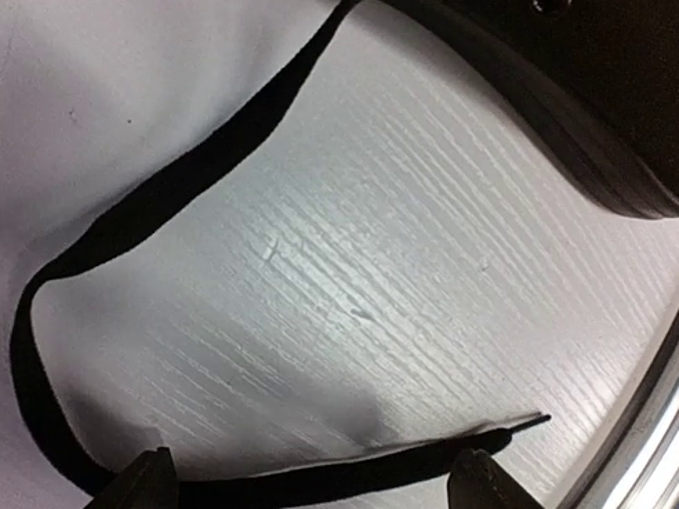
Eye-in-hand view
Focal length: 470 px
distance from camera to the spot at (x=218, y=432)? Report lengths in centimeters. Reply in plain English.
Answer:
Roughly 10.3 centimeters from the viewpoint.
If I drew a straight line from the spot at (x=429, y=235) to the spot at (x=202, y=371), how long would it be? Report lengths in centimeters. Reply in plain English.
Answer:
Roughly 6.3 centimeters.
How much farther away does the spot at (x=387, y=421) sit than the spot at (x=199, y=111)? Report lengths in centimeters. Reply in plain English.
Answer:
About 2.0 centimeters.
